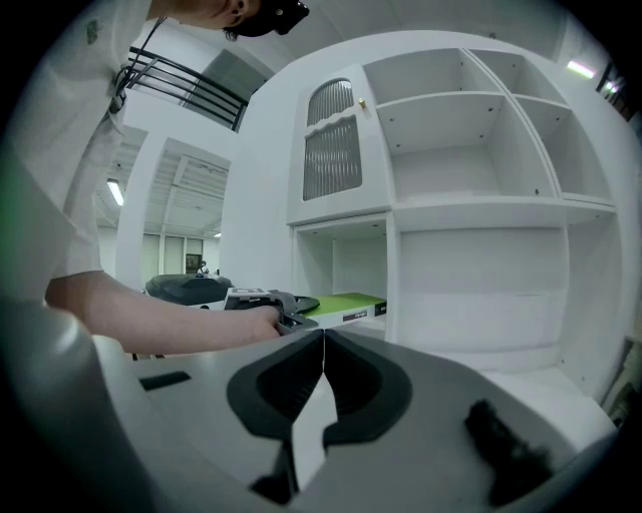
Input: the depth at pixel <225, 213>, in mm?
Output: 1434 mm.
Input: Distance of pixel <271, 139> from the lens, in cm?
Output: 103.2 cm.
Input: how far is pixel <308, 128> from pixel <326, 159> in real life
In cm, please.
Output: 18.1 cm.
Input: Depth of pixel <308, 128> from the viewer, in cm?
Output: 43.0 cm.
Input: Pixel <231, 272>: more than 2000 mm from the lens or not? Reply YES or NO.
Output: NO.
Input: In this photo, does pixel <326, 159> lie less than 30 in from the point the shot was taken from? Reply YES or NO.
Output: YES.
